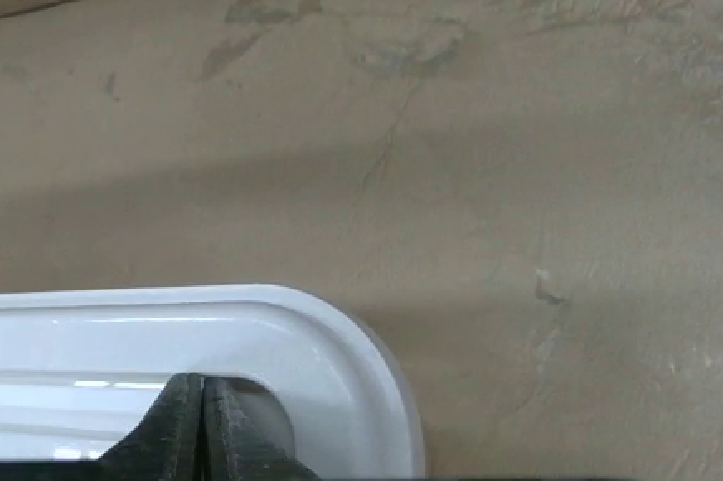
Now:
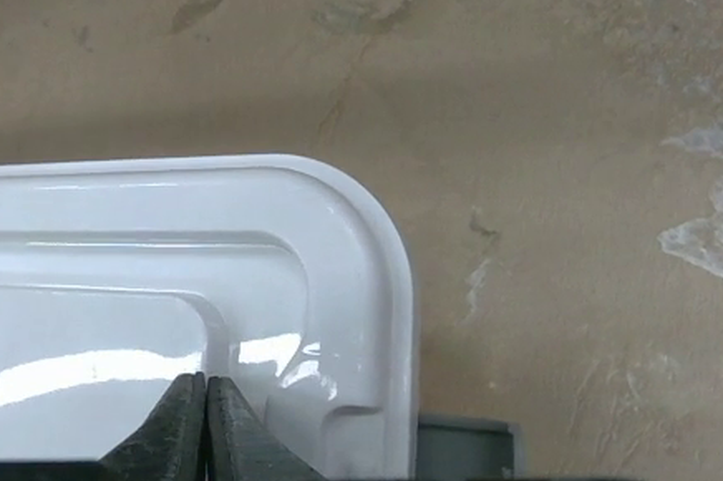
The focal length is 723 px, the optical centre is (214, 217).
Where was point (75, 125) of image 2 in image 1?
[106, 179]
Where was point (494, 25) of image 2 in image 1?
[555, 65]
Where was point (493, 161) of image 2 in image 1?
[559, 220]
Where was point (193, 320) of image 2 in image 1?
out of view
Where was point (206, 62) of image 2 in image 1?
[239, 110]
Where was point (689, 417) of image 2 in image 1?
out of view
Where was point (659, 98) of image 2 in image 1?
out of view
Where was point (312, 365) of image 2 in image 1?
out of view
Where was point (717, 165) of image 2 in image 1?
out of view
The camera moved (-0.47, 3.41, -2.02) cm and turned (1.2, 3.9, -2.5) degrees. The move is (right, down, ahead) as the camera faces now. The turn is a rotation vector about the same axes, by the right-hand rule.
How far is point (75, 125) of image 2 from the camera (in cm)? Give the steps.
Match in image 1: (106, 179)
Lens distortion: small
With the camera's turn undone = (106, 179) rotated by (-1.2, -3.9, 2.5) degrees = (57, 188)
Shift in y = 188 - 125 = 63 px
Pixels from centre = 188 - 217 = -29 px
Depth = (focal length × move down - pixels from centre × move ahead) / shift = (723 × 3.41 - (-29) × (-2.02)) / 63 = (2465.43 - 58.58) / 63 = 2406.85 / 63 = 38.2 cm
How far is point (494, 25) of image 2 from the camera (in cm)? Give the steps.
Match in image 1: (555, 65)
Lens distortion: small
With the camera's turn undone = (555, 65) rotated by (-1.2, -3.9, 2.5) degrees = (501, 98)
Shift in y = 98 - 25 = 73 px
Pixels from centre = 98 - 217 = -119 px
Depth = (focal length × move down - pixels from centre × move ahead) / shift = (723 × 3.41 - (-119) × (-2.02)) / 73 = (2465.43 - 240.38) / 73 = 2225.05 / 73 = 30.5 cm
